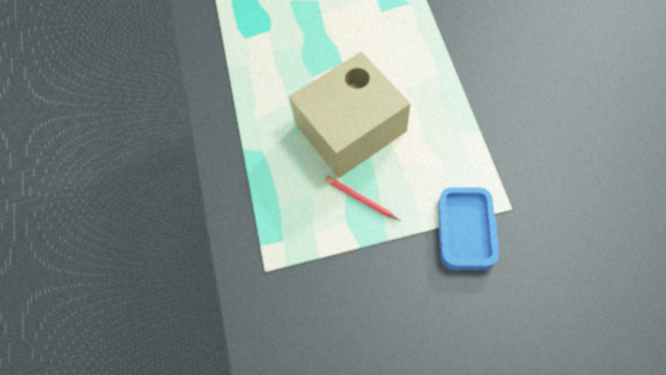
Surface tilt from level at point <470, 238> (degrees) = 0°
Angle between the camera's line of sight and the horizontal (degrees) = 66°
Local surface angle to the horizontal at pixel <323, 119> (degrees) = 0°
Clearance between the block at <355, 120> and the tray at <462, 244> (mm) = 82 millimeters
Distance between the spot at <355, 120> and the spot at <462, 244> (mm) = 165 millimeters
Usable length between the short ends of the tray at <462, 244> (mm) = 70 millimeters
